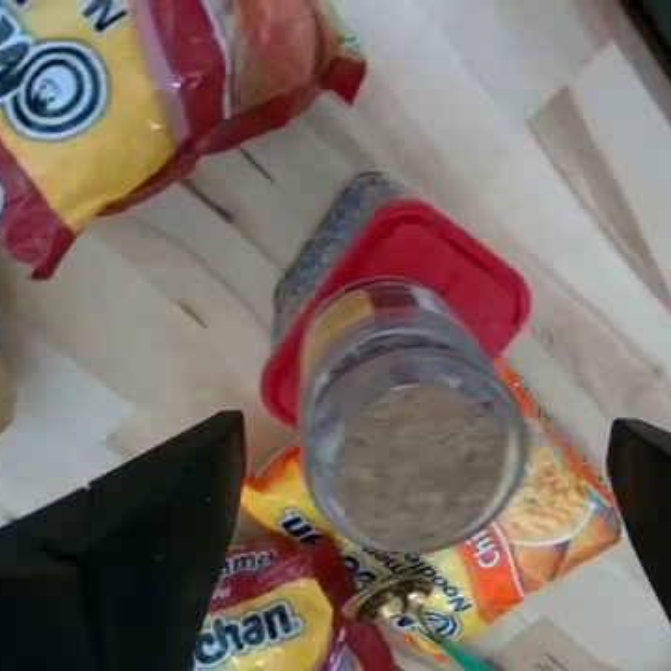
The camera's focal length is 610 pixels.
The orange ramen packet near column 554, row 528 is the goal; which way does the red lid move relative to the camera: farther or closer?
Farther.
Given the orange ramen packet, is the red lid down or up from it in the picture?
Up.
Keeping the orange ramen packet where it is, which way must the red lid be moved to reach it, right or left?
Right.
